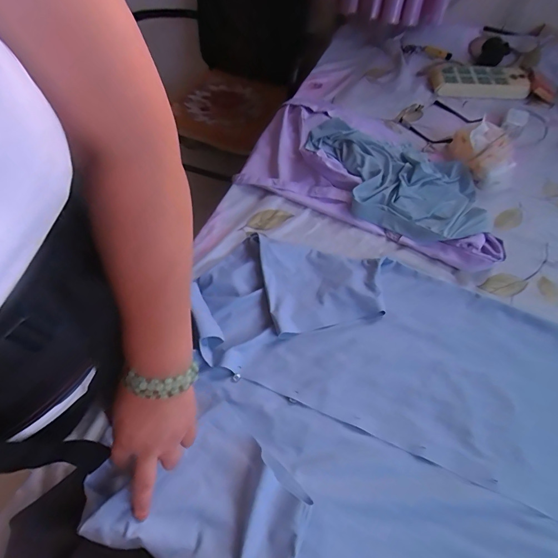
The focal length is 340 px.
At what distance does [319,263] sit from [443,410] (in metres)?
0.278

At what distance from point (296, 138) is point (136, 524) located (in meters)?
0.709

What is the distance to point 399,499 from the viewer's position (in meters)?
0.408

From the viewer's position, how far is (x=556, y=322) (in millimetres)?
526

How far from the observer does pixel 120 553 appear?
364 millimetres

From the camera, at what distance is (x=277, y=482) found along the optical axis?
1.285 ft

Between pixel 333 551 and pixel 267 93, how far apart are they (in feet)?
3.920

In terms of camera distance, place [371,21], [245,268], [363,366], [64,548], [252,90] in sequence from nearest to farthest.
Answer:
[64,548]
[363,366]
[245,268]
[371,21]
[252,90]

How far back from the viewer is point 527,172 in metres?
0.682

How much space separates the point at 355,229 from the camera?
0.627 metres

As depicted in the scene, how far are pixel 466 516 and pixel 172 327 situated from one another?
399mm

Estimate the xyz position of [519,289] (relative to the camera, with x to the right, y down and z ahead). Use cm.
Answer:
(40.6, 1.7, 58.0)

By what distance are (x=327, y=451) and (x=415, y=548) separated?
0.446ft

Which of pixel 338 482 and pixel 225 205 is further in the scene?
pixel 225 205

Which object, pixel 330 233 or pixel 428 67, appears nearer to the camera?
pixel 330 233

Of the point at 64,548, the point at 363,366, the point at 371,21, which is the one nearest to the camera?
the point at 64,548

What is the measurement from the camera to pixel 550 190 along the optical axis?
0.660 m

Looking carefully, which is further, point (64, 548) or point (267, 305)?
point (267, 305)

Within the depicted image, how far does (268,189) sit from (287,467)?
1.578 feet

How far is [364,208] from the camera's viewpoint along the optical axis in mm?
630

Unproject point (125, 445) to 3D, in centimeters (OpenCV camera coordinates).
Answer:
(-15.3, 16.6, 34.3)

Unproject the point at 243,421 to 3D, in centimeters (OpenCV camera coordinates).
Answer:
(-4.6, 18.1, 43.9)

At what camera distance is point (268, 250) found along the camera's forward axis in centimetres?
57.9
